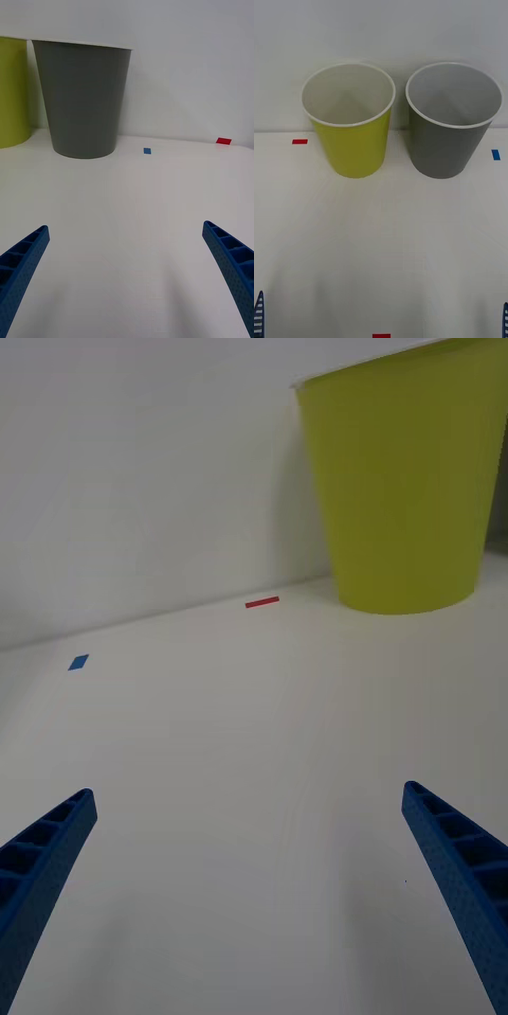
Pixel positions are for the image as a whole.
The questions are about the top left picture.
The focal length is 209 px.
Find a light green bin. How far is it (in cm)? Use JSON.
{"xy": [11, 92], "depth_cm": 44.2}
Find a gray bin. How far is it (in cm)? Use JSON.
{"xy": [85, 100], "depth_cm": 40.1}
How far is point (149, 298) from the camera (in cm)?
20.8
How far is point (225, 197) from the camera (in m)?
0.385
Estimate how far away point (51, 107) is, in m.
0.427
